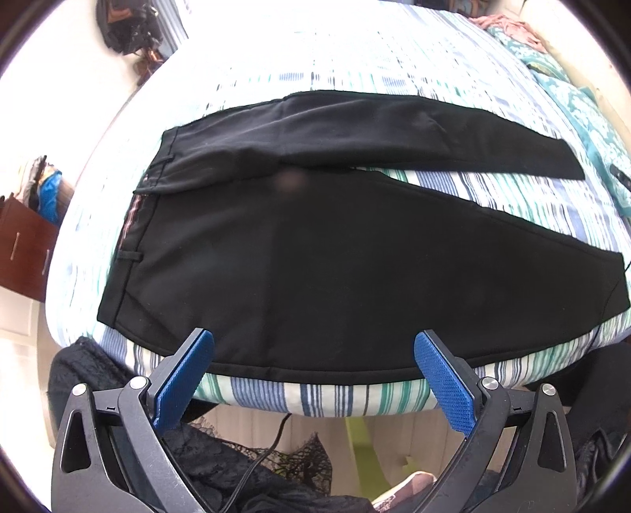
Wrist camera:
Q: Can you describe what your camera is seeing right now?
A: A pair of black pants is spread out on a bed with striped bedding, with two gripper fingers with blue pads in the foreground and a brown wooden cabinet off to the left.
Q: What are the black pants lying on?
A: A bed with a striped cover
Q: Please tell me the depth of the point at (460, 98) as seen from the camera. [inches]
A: 13.9
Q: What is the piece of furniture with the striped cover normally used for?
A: Sleeping or resting
